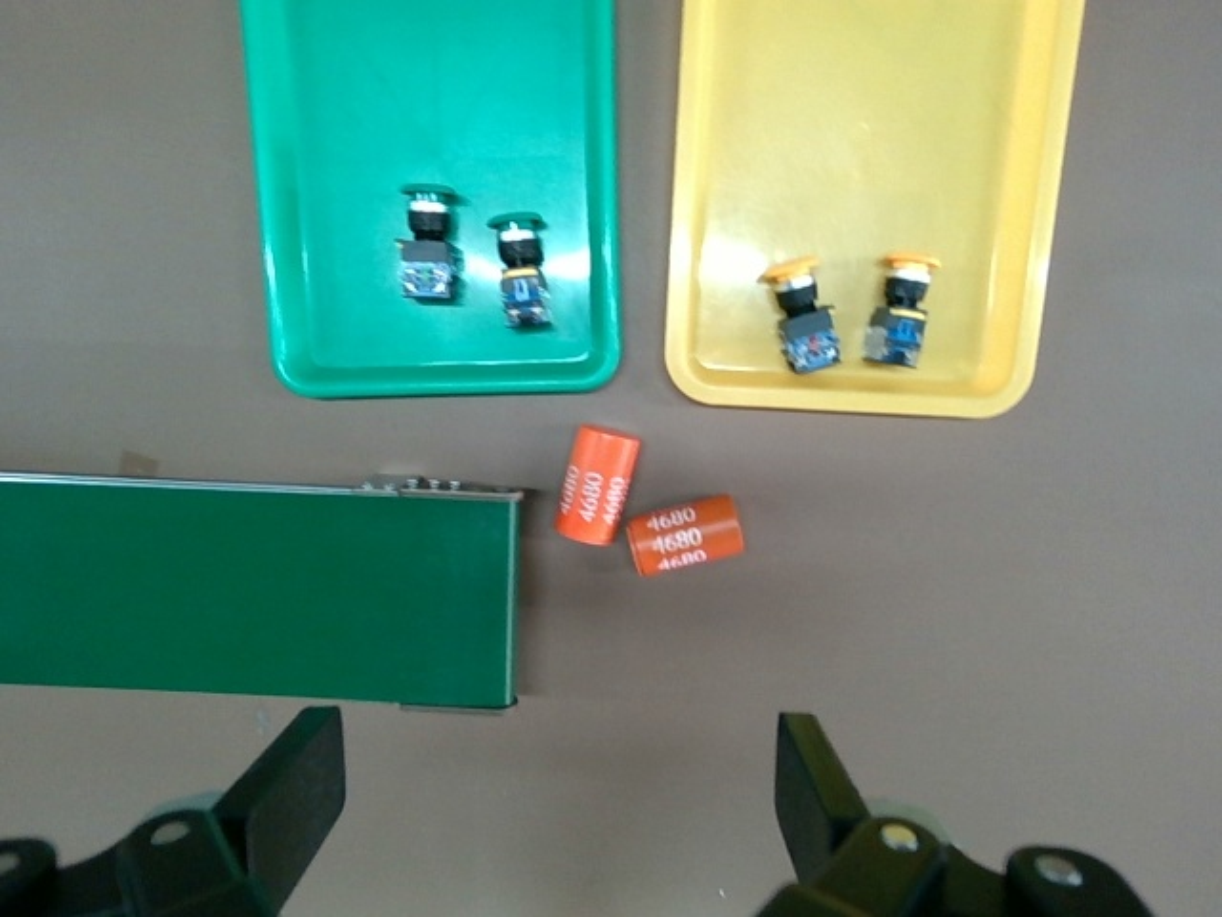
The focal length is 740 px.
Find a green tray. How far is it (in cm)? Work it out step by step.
Position in the image: (478, 96)
Opposite edges: (260, 199), (615, 192)
Apparent size = sqrt((615 - 260)**2 + (199 - 192)**2) = 355 px
Physical size ~ 25.2 cm
Distance = focal length * physical size / apparent size = 740 * 25.2 / 355 = 52.5 cm
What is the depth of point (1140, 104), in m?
0.519
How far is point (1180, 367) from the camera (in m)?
0.547
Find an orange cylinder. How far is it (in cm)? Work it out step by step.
Position in the image: (697, 533)
Opposite edges: (632, 548), (740, 523)
Apparent size = sqrt((740 - 632)**2 + (548 - 523)**2) = 111 px
Physical size ~ 8.1 cm
Distance = focal length * physical size / apparent size = 740 * 8.1 / 111 = 54.0 cm
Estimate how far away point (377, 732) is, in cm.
60.2
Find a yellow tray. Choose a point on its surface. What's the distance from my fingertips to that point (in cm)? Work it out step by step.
Where the fingertips would meet: pixel (567, 730), depth ~ 16.4 cm
Yellow tray: pixel (850, 132), depth ~ 52.6 cm
Ahead = object depth - fingertip depth = 52.6 - 16.4 = 36.2 cm
Right of the fingertips ~ 17.9 cm
Down from the fingertips ~ -29.6 cm
Total distance = sqrt(ahead**2 + right**2 + down**2) = sqrt(36.2**2 + 17.9**2 + (-29.6)**2) = 50.1 cm
